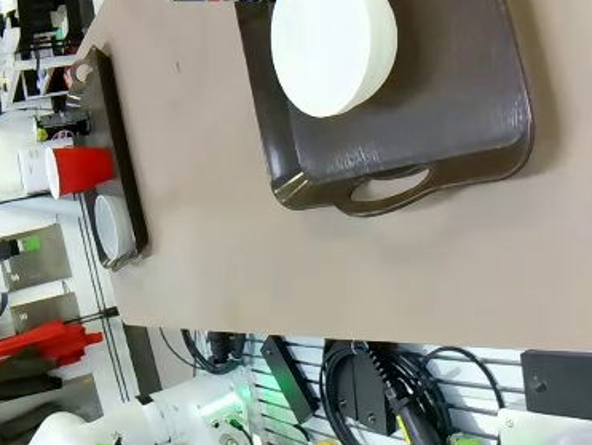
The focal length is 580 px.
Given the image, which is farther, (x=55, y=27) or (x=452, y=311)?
(x=55, y=27)

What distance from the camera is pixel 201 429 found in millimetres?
1044

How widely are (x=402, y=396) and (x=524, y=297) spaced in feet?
1.108

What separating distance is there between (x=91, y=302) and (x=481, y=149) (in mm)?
4458

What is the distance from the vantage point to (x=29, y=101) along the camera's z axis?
3.532 metres

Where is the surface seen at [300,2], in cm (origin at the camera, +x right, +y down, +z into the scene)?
(0.4, -16.0, 40.1)

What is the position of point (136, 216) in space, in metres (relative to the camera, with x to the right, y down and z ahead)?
(-0.259, -0.013, 0.921)

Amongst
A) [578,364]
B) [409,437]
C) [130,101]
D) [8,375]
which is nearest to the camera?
[578,364]

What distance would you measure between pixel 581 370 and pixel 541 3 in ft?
1.071

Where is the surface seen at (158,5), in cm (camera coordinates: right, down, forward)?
(-18.4, -30.1, 74.5)

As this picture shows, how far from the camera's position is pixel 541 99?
0.324 m

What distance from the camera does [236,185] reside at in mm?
656

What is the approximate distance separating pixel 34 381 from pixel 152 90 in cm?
386.8

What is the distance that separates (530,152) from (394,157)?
0.135 m

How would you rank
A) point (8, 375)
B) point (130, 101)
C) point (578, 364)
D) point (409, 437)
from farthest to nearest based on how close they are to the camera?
point (8, 375) > point (130, 101) > point (409, 437) > point (578, 364)

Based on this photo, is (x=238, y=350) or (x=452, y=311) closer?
(x=452, y=311)

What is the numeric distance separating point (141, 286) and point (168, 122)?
38.3 centimetres

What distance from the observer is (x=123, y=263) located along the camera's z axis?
1116mm

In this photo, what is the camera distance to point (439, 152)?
0.397 m

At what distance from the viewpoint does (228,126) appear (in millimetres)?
647

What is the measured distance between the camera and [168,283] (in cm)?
90.5

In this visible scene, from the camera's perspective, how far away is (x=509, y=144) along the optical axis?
1.130 ft

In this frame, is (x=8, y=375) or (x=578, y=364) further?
(x=8, y=375)
